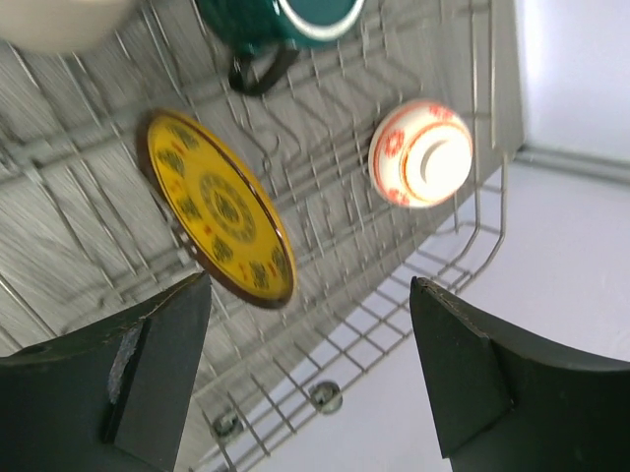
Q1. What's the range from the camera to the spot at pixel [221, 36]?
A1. 27.9 centimeters

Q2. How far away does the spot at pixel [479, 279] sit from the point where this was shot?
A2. 50.6 centimeters

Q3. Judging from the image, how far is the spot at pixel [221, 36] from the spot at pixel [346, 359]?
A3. 38.0 centimeters

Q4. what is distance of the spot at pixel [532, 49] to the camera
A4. 52.9 centimeters

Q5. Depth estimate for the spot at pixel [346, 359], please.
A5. 48.4 centimeters

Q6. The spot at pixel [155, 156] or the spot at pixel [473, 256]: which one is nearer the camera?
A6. the spot at pixel [155, 156]

